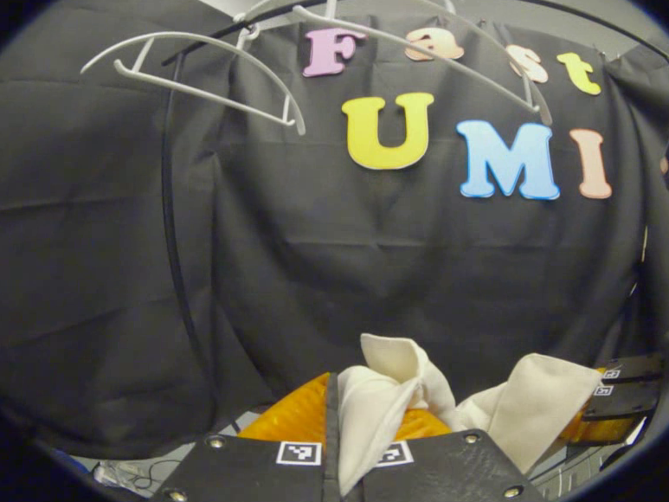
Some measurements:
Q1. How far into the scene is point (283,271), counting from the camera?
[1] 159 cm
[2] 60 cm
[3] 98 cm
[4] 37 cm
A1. 3

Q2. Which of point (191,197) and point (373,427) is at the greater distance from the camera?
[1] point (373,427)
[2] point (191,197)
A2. 2

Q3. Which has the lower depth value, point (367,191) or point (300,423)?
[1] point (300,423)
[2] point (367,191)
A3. 1

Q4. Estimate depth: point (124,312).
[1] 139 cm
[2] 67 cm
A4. 2

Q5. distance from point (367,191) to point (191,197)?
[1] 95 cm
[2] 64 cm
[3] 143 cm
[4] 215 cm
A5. 2

